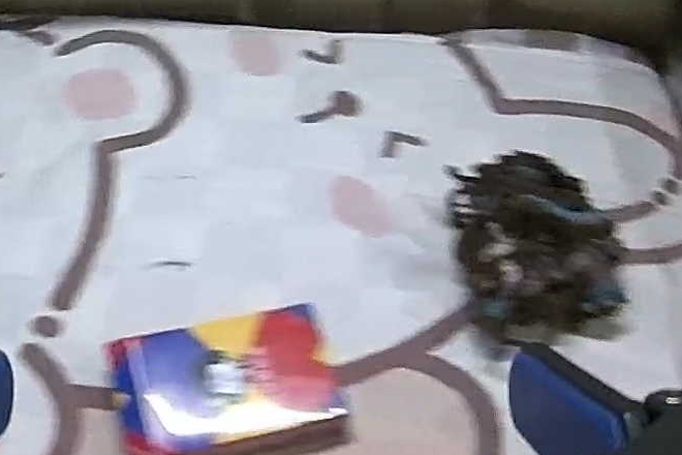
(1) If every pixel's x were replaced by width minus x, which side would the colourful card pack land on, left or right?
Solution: right
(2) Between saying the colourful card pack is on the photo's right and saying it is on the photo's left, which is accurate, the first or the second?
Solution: the second
